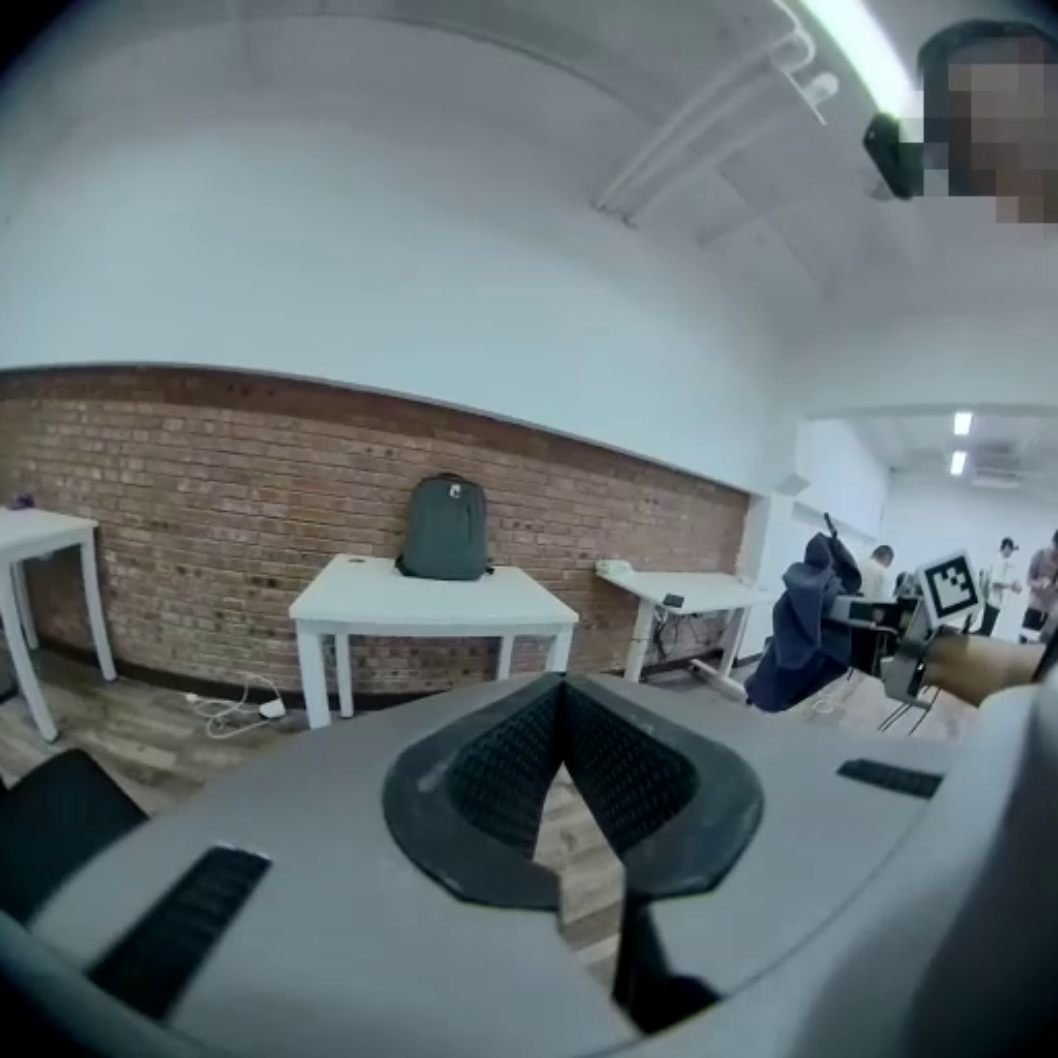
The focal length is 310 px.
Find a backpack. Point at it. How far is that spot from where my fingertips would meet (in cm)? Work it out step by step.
Where the fingertips would meet: pixel (575, 666), depth ≈ 11.0 cm
Backpack: pixel (443, 530), depth ≈ 105.8 cm
Ahead = object depth − fingertip depth = 105.8 − 11.0 = 94.8 cm
Right of the fingertips ≈ -39.7 cm
Down from the fingertips ≈ -3.2 cm
Straight-line distance = √(ahead² + right² + down²) = √(94.8² + (-39.7)² + (-3.2)²) = 102.8 cm
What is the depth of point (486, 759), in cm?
6.7
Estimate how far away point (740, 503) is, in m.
2.201
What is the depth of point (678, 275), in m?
1.529
